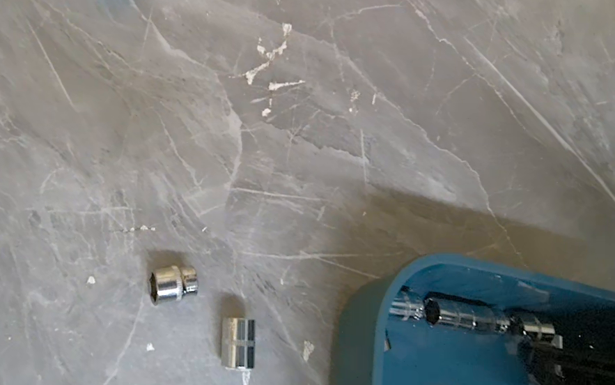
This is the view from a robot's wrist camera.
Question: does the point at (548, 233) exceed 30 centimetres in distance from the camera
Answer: Yes.

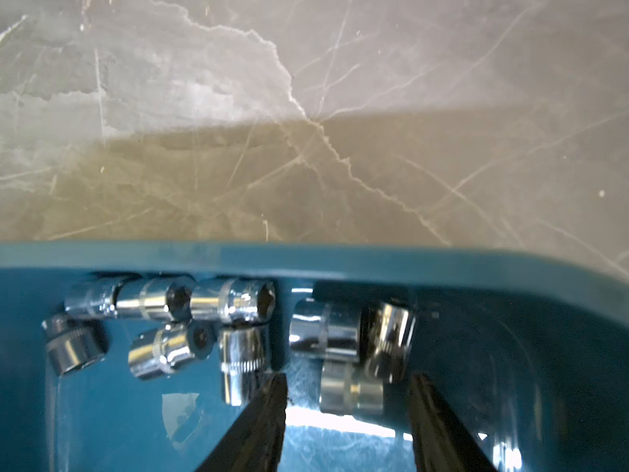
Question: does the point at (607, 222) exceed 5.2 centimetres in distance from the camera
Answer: Yes.

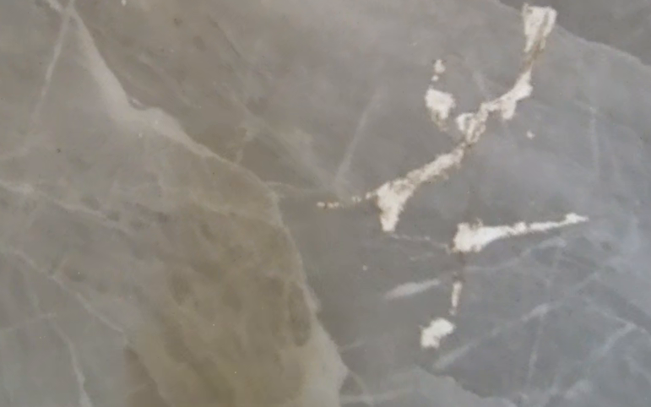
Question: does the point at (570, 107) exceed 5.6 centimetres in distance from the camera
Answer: Yes.

